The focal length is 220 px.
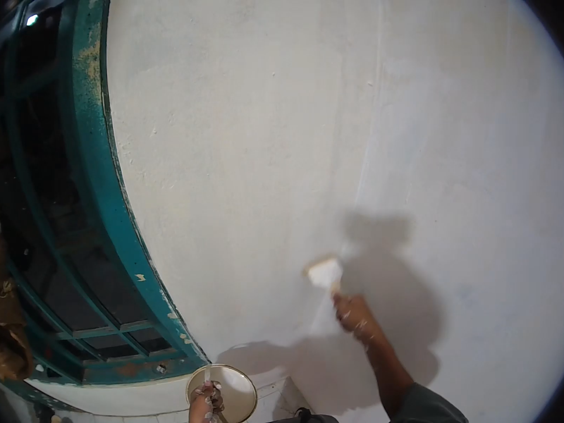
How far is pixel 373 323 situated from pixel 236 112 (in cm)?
40.2

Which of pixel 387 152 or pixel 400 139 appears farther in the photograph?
pixel 387 152

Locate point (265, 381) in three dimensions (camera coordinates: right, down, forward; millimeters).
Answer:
(-89, 1064, 1047)

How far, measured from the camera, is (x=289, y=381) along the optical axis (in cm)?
118.8

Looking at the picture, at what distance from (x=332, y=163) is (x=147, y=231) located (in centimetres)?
30.9

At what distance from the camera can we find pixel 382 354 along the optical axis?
1.010 feet

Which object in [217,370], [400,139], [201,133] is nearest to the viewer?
[201,133]

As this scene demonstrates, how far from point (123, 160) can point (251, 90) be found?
174 millimetres

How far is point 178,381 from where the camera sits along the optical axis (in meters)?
0.52

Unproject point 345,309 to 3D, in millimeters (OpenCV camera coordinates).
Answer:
(121, 184, 368)

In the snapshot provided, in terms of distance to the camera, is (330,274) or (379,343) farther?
(330,274)

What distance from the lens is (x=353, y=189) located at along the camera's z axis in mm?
423

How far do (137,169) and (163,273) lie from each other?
0.582 ft

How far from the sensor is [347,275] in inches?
20.49

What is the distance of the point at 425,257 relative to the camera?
31.9 centimetres

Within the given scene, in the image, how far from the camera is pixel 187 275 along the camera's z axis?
0.33 m

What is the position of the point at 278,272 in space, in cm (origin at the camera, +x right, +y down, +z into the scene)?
(-0.7, 12.8, 44.4)

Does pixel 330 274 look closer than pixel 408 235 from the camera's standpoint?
No

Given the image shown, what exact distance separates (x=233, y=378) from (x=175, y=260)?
53.0 cm

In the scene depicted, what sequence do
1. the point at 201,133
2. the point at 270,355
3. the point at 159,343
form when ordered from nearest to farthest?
the point at 201,133, the point at 159,343, the point at 270,355

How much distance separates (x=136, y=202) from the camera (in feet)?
0.75

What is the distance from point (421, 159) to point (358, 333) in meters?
0.33

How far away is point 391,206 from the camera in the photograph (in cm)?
36.4
